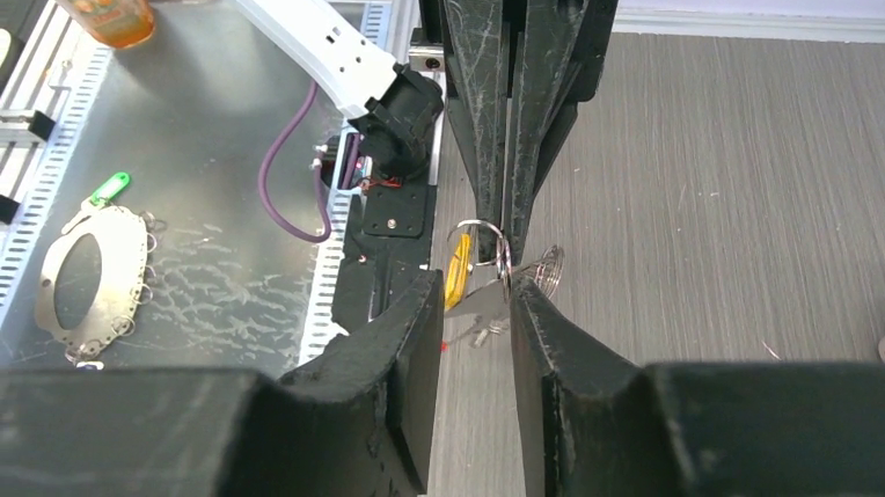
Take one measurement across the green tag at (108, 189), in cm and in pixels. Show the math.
Physical size: about 5.1 cm
Endpoints: (93, 203), (127, 174)
Size in the image = sqrt((127 - 93)^2 + (203 - 174)^2) = 45 px
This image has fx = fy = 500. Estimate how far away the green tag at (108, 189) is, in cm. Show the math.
Distance = focal length * physical size / size in the image = 500 * 5.1 / 45 = 56.7 cm
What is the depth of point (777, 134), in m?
0.631
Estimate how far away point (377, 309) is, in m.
0.551
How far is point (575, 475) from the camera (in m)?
0.061
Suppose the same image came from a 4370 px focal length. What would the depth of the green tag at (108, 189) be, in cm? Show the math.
Distance = focal length * physical size / size in the image = 4370 * 5.1 / 45 = 495.3 cm
